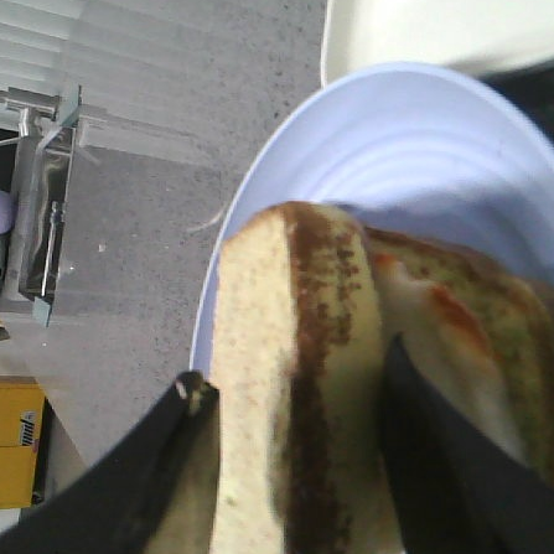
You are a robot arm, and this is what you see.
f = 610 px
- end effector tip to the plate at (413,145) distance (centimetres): 9.4
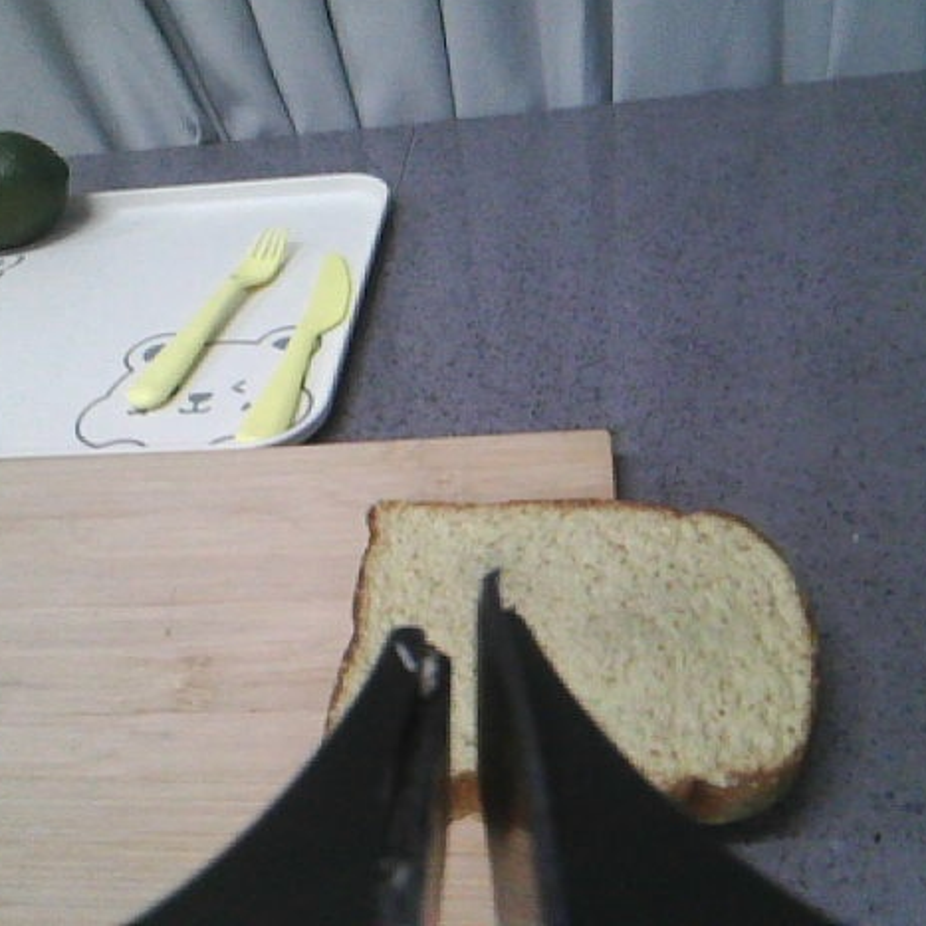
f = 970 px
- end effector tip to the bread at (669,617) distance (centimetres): 19.7
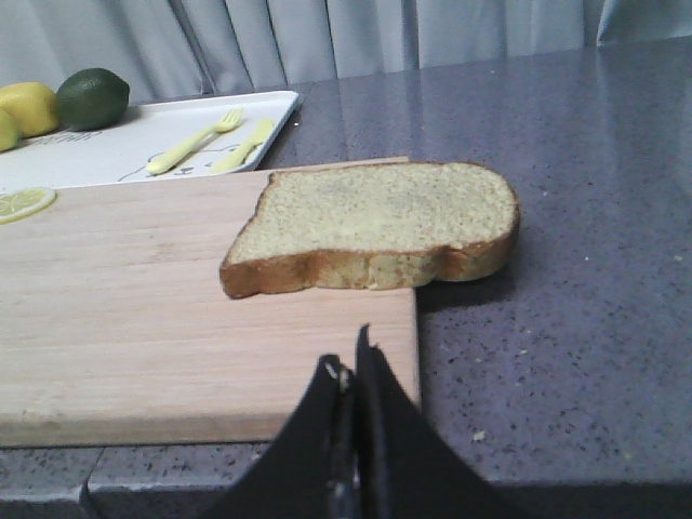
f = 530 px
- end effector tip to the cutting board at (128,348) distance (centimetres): 15.1
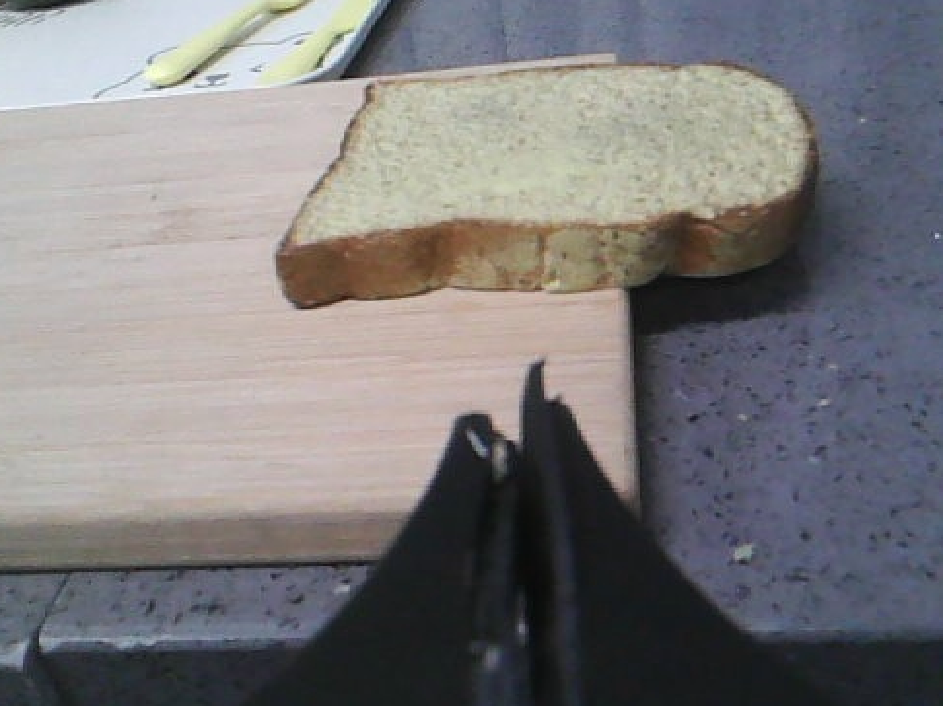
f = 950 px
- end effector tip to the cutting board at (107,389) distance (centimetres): 15.4
